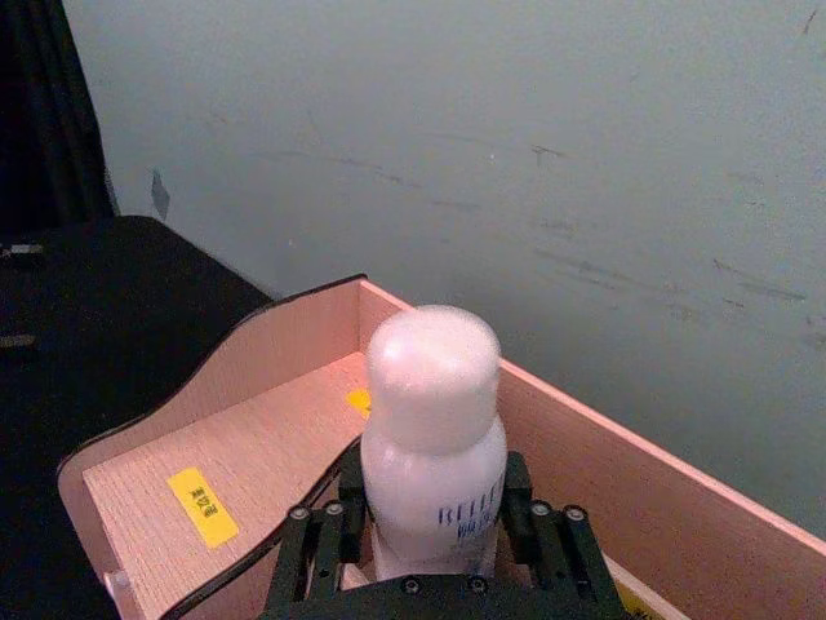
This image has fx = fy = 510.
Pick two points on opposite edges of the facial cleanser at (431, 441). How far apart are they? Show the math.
Real span: about 3.8 cm
Opposite edges: (361, 444), (505, 439)
Span in pixels = sqrt((505 - 361)^2 + (444 - 439)^2) = 144 px
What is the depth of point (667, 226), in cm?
25.5
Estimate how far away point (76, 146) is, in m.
0.817
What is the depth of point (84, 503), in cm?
25.4
